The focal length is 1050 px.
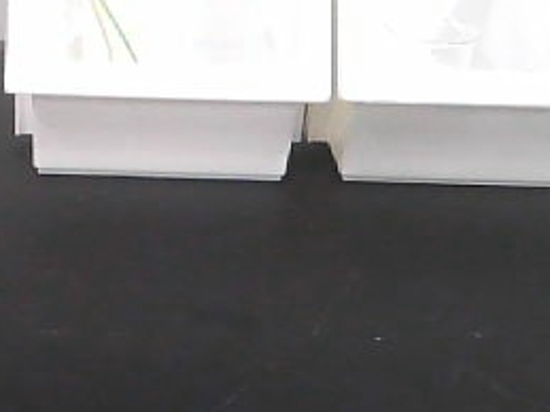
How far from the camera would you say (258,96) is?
1.628ft

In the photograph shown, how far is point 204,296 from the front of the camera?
0.440 meters

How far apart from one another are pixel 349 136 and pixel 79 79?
0.138 meters

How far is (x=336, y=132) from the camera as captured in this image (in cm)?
54.7

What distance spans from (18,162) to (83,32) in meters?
0.080

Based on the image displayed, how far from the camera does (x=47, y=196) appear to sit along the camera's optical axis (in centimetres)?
50.4

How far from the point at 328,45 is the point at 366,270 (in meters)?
0.112

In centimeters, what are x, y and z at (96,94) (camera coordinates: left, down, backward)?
(8.3, -5.3, -49.0)

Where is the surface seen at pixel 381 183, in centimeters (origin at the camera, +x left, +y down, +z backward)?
(-5.3, -1.1, -55.1)

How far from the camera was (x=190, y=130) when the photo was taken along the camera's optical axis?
518mm

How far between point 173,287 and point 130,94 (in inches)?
4.05

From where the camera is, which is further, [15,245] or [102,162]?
[102,162]

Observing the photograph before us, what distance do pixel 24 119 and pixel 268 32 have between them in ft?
0.447

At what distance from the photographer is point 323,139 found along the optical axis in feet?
1.847

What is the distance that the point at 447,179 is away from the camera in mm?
555

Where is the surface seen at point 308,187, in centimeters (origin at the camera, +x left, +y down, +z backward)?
(-1.7, -0.9, -54.0)

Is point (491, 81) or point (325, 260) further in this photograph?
point (491, 81)

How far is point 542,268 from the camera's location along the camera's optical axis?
493 mm

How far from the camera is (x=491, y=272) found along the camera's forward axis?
0.484 m

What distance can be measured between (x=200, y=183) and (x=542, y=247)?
163 millimetres

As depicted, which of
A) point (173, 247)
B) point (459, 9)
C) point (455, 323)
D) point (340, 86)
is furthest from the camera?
point (459, 9)

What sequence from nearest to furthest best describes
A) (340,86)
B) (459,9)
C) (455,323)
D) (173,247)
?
(455,323)
(173,247)
(340,86)
(459,9)

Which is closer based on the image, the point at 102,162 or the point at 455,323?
the point at 455,323
